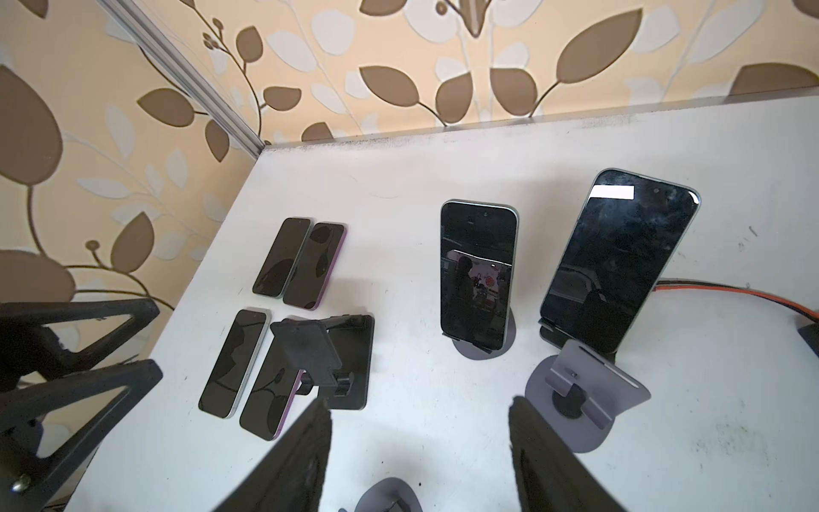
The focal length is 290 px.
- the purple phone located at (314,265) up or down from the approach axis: down
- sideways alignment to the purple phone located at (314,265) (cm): left 18.0
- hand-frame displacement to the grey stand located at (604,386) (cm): right 14.4, down 9.9, forward 9.3
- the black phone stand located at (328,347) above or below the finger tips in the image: above
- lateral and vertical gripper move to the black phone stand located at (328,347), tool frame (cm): left 9.8, down 14.4
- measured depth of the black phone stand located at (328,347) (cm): 31.7
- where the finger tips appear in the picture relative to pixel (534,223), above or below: below
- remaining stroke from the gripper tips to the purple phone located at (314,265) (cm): 36.9
